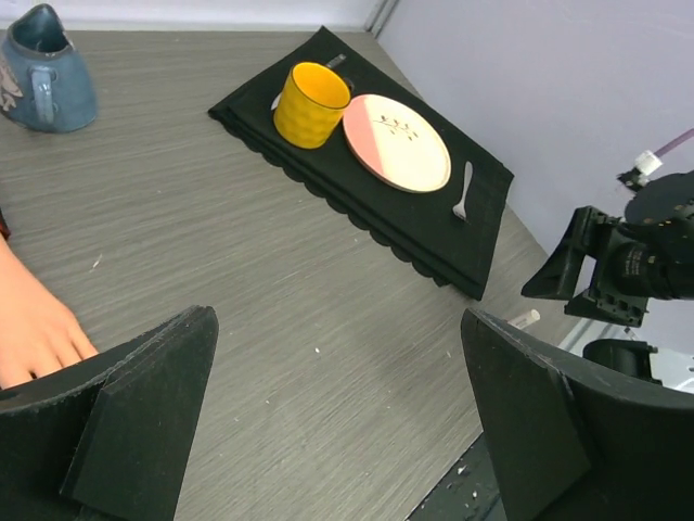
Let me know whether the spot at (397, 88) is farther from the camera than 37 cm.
Yes
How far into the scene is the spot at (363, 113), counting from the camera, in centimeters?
Looks like 71.2 cm.
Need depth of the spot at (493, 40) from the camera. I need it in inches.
Close to 30.4 in.
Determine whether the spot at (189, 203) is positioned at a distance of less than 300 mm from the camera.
No
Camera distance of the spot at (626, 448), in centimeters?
It's about 6.3 cm away.
